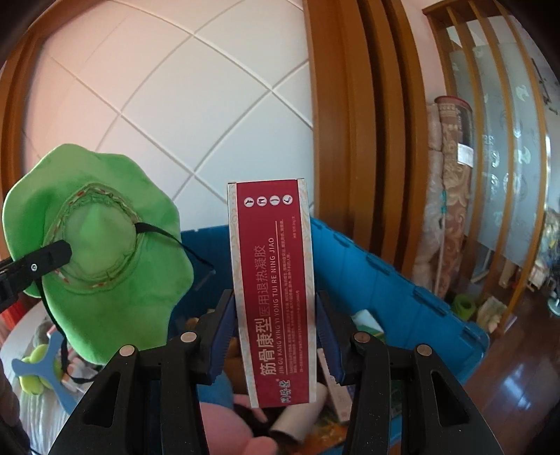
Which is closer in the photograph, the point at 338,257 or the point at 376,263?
the point at 376,263

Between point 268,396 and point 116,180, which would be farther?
point 116,180

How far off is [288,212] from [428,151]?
0.883 meters

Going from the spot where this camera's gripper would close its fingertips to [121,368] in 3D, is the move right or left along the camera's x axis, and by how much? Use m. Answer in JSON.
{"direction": "left", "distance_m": 0.056}

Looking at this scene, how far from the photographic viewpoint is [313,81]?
0.564 m

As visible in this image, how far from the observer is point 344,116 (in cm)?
61.2

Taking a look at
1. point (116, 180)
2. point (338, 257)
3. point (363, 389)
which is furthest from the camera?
point (338, 257)

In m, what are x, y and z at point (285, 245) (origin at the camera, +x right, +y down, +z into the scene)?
(0.005, 0.003, 0.114)

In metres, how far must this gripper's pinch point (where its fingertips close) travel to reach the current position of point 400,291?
0.232

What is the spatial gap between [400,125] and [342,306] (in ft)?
2.174

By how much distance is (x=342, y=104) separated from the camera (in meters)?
0.595

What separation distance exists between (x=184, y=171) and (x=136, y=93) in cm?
39.7

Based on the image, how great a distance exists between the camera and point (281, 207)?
0.373 ft

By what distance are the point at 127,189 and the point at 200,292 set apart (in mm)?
493

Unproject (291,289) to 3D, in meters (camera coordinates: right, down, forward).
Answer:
(0.008, 0.027, 0.114)

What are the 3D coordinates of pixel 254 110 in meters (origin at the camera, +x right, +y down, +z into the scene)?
(-0.076, -0.455, 0.664)

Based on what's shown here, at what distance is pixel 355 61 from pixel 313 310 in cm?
79.0

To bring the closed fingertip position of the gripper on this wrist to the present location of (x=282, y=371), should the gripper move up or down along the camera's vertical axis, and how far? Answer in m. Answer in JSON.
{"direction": "down", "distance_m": 0.044}

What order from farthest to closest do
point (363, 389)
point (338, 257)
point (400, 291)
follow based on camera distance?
1. point (338, 257)
2. point (400, 291)
3. point (363, 389)

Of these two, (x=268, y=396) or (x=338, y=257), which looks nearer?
(x=268, y=396)

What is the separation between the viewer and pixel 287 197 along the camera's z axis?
0.114m

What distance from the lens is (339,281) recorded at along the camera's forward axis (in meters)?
0.432

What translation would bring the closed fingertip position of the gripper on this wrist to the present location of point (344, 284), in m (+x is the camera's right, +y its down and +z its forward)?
(0.138, 0.053, 0.283)

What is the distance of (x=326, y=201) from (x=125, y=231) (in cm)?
64.7

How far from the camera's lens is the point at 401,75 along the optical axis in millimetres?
551

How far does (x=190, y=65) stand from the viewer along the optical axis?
0.552 meters

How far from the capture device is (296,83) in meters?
0.643
